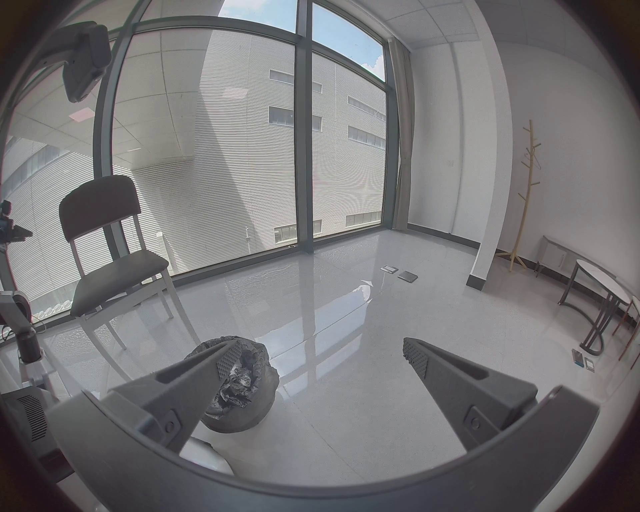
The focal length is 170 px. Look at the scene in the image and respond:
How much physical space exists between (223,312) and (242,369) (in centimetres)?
58.2

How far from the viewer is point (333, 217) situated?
1.793 m

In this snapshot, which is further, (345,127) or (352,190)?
(352,190)

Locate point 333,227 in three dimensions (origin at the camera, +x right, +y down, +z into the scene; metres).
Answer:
(0.144, -0.319, 1.841)

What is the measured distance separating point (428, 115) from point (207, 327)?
116.80 inches

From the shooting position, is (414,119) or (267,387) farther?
(414,119)

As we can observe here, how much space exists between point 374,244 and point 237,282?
1338 mm

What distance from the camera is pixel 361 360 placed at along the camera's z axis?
0.601 metres

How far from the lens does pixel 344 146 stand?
1566 mm

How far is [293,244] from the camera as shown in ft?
5.197

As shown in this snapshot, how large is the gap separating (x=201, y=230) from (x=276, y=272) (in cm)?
63.0

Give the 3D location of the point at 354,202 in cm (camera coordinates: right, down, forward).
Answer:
(39.4, -63.9, 192.2)

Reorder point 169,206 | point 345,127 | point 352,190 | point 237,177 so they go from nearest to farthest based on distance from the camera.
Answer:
point 169,206, point 237,177, point 345,127, point 352,190

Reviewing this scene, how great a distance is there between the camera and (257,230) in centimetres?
135.6

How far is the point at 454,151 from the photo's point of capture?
1521 mm

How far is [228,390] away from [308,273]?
3.123 feet

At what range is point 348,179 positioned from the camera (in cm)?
175.2

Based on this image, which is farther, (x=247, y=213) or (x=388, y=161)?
(x=388, y=161)

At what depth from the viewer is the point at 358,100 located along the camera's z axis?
1.446m

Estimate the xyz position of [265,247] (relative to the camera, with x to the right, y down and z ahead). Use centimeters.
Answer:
(-47.7, -8.5, 145.1)

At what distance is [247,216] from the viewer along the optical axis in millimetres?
1266

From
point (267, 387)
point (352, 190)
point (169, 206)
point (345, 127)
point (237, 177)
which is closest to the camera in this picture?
point (267, 387)

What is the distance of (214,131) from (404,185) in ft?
7.028
